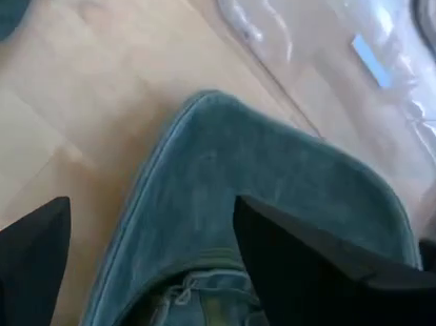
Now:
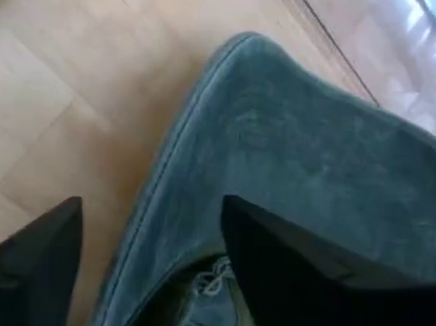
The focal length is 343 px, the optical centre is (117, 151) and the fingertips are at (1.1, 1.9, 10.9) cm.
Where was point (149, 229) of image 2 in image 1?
[126, 251]
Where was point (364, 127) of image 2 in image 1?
[310, 159]
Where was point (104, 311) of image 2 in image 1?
[91, 319]
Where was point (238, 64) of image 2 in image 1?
[195, 115]
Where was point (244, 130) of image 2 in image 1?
[206, 166]
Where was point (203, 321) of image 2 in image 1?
out of view
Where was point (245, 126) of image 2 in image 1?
[207, 163]
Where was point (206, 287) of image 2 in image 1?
[177, 298]
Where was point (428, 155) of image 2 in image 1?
[360, 180]
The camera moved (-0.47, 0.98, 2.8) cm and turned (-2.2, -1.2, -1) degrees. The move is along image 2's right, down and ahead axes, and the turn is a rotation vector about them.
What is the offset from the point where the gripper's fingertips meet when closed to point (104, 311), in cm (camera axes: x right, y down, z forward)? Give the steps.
Same point in image 1: (91, 319)
Lens distortion: small
Without the rotation = (91, 319) rotated by (2.2, 1.2, 1) degrees = (96, 302)
Parallax in y = 302 - 311 = -9 px, too small to triangulate
Depth: about 9.2 cm
Right of the camera = (x - centre x) * depth / focal length = (104 - 117) * 9.2 / 343 = -0.3 cm
Down from the camera = (y - centre y) * depth / focal length = (311 - 151) * 9.2 / 343 = 4.3 cm
Offset = (right, down, depth) - fingertips = (-0.3, 4.3, 9.2) - (1.1, 1.9, 10.9) = (-1.4, 2.4, -1.7) cm
Between the fingers? maybe
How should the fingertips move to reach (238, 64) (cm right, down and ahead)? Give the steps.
Same point in image 1: (195, 115)
Lens distortion: small
Without the rotation = (195, 115) rotated by (2.2, 1.2, 1) degrees = (204, 103)
Parallax in y = 103 - 64 = 39 px
Pixels from centre = 103 - 151 = -48 px
Depth = (focal length * move down - pixels from centre * move ahead) / parallax = (343 * 0.98 - (-48) * 2.8) / 39 = (336.14 - (-134.4)) / 39 = 470.54 / 39 = 12.1 cm
Right of the camera = (x - centre x) * depth / focal length = (238 - 117) * 12.1 / 343 = 4.3 cm
Down from the camera = (y - centre y) * depth / focal length = (64 - 151) * 12.1 / 343 = -3.1 cm
Offset = (right, down, depth) - fingertips = (4.3, -3.1, 12.1) - (1.1, 1.9, 10.9) = (3.2, -5.0, 1.2) cm
Between the fingers? no
